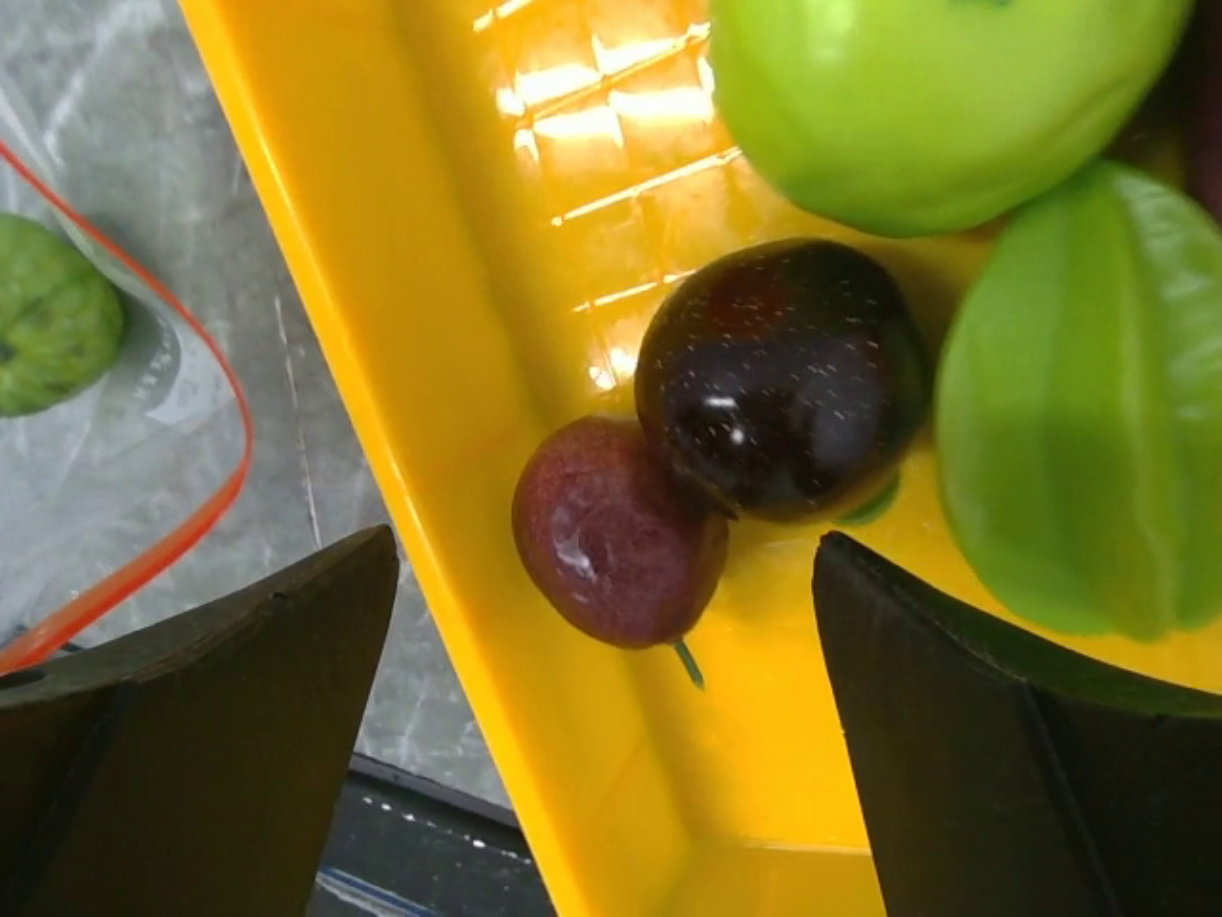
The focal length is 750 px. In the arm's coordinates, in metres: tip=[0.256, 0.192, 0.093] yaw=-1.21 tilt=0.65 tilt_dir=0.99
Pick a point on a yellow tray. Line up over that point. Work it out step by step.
Yellow tray: at (493, 186)
Spot straight below the gripper: (670, 480)
Error right in the image ~ -0.072 m
Error up in the image ~ 0.066 m
Image right, in the arm's axes = (cos(yaw), sin(yaw)) = (cos(-1.21), sin(-1.21)) = (0.353, -0.936)
Image up, in the arm's axes = (-sin(yaw), cos(yaw)) = (0.936, 0.353)
Move = error right * image right + error up * image up = -0.072 * (0.353, -0.936) + 0.066 * (0.936, 0.353) = (0.036, 0.091) m
Target = tip + move = (0.256, 0.192) + (0.036, 0.091) = (0.292, 0.283) m
Distance to move = sqrt(0.036**2 + 0.091**2) = 0.098 m
Lined up before moving (within 0.02 m)? 0.098 >= 0.02, so no
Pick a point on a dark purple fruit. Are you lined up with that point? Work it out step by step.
Dark purple fruit: at (783, 367)
Spot straight below the gripper: (670, 480)
Error right in the image ~ 0.029 m
Error up in the image ~ 0.033 m
Image right, in the arm's axes = (cos(yaw), sin(yaw)) = (cos(-1.21), sin(-1.21)) = (0.353, -0.936)
Image up, in the arm's axes = (-sin(yaw), cos(yaw)) = (0.936, 0.353)
Move = error right * image right + error up * image up = 0.029 * (0.353, -0.936) + 0.033 * (0.936, 0.353) = (0.041, -0.015) m
Target = tip + move = (0.256, 0.192) + (0.041, -0.015) = (0.297, 0.177) m
Distance to move = sqrt(0.041**2 + (-0.015)**2) = 0.044 m
Lined up (within 0.02 m)? 0.044 >= 0.02, so no
